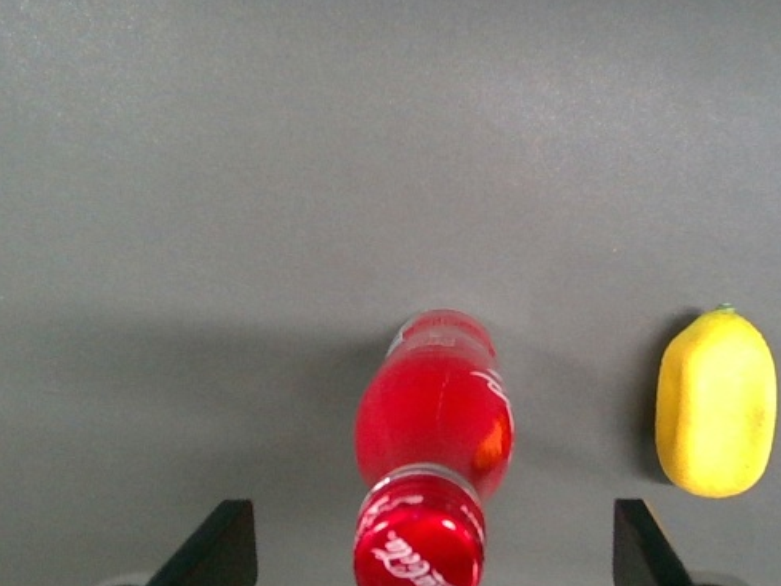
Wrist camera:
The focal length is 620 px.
> To list the yellow lemon ahead of the tiny red plastic coke bottle at (435, 431) when naming things across the image from one edge to the other, which edge, right or left, do you begin at?
right
> The arm nudges the tiny red plastic coke bottle at (435, 431) directly toward the yellow lemon. In which image direction does the tiny red plastic coke bottle at (435, 431) move, right or left?
right
> If the yellow lemon gets picked up only if it is not closer to the camera than the tiny red plastic coke bottle at (435, 431), does the yellow lemon get picked up?
yes
> If this photo were converted to a disparity image with closer points shown lighter, which would be darker, the yellow lemon or the tiny red plastic coke bottle at (435, 431)?
the yellow lemon
